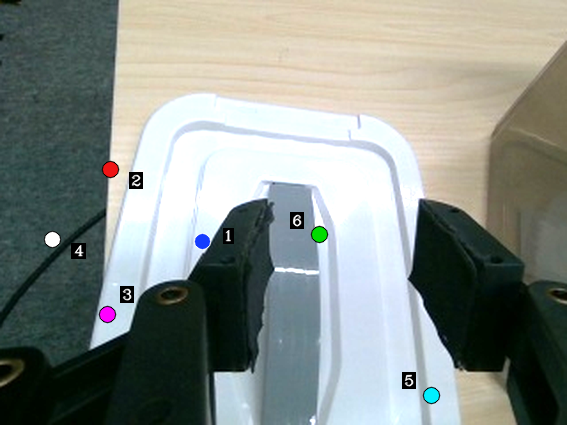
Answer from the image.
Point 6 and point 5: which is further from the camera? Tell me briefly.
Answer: Of point 6 and point 5, the one farther from the camera is point 6.
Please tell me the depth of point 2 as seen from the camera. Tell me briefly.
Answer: The camera is separated from point 2 by 22.0 centimeters.
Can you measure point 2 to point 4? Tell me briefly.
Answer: Going straight from point 2 to point 4 covers 67.4 centimeters.
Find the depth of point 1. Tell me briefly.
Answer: The camera is separated from point 1 by 20.8 centimeters.
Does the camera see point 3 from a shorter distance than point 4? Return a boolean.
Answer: true
